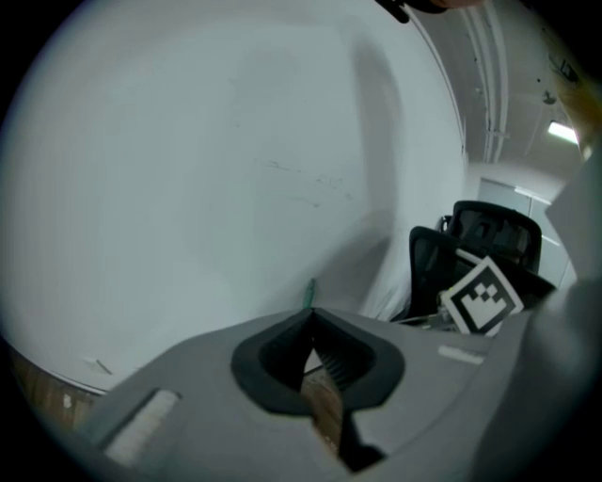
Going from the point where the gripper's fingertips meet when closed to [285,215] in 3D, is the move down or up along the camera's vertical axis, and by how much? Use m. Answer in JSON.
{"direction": "up", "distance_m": 0.096}

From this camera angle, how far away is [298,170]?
0.22 metres

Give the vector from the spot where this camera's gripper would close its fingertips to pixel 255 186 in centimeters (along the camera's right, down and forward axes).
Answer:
(-8.3, -13.3, 9.1)

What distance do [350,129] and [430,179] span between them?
55.0 cm

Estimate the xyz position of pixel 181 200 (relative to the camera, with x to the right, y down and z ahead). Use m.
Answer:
(-0.169, -0.054, 0.153)

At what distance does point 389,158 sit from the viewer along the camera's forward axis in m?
0.32

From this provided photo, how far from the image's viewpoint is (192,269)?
0.635 feet

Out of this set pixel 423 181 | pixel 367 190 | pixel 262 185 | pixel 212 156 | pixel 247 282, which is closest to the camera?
pixel 212 156

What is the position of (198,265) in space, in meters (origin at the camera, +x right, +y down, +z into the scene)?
(-0.173, 0.041, 0.197)

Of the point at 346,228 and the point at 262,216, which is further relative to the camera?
the point at 346,228

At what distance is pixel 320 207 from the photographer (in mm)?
275

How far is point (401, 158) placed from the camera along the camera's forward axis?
0.34m

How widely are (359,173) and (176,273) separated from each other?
1.318 feet

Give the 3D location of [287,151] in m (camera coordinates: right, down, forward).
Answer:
(-0.028, -0.138, 0.199)

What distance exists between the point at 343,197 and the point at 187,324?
1.385ft

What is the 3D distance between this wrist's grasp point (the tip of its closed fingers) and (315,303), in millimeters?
298

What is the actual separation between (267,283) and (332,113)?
34.9cm

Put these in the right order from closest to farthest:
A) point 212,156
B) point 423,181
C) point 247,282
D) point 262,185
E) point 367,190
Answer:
point 212,156, point 262,185, point 247,282, point 367,190, point 423,181

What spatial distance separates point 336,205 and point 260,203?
158mm

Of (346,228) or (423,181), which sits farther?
(423,181)

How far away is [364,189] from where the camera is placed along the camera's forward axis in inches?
12.41

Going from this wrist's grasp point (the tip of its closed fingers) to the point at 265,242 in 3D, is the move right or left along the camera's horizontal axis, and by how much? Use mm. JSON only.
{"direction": "left", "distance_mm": 78}

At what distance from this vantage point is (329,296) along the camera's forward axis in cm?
40.0

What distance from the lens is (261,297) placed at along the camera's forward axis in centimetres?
28.3

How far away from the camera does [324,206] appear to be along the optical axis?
28.0 cm

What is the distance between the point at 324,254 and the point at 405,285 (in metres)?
0.77

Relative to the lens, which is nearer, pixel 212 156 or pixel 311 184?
pixel 212 156
